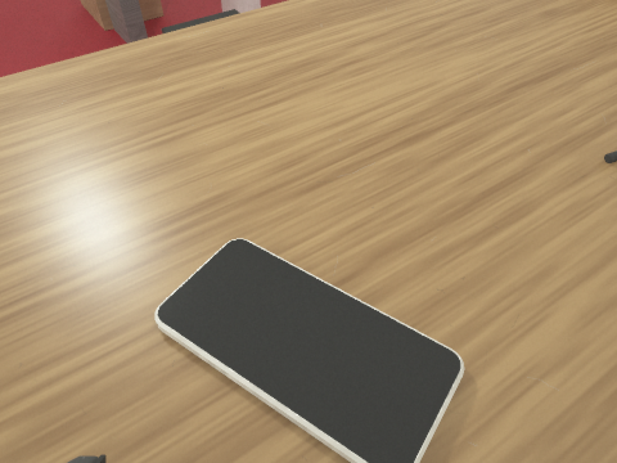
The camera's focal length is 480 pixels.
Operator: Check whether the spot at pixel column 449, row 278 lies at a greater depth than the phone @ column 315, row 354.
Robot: Yes
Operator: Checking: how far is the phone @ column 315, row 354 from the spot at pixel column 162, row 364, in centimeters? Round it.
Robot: 8 centimeters
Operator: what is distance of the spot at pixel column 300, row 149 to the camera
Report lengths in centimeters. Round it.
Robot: 36 centimeters
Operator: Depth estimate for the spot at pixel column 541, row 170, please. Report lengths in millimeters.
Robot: 342 millimeters
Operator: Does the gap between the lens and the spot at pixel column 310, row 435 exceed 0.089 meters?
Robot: Yes
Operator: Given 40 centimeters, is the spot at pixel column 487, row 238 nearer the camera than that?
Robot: Yes
